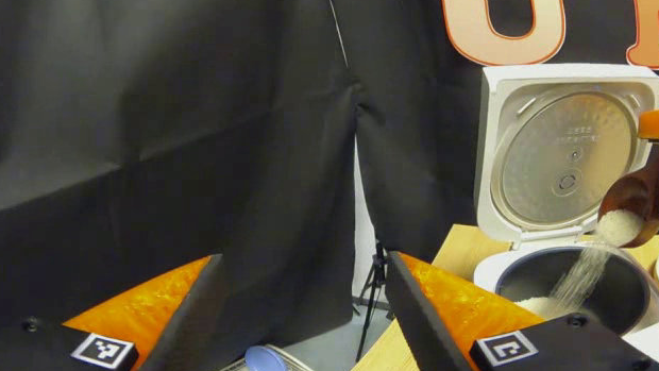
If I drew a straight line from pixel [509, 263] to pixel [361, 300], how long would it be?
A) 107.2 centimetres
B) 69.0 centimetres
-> A
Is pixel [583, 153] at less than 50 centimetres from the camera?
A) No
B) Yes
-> B
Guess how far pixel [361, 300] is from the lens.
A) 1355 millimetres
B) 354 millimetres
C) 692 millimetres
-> A
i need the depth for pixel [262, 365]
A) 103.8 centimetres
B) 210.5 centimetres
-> A
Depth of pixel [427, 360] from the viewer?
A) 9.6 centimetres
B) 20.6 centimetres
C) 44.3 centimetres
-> A
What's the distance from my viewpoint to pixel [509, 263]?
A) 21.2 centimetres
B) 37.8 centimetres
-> B
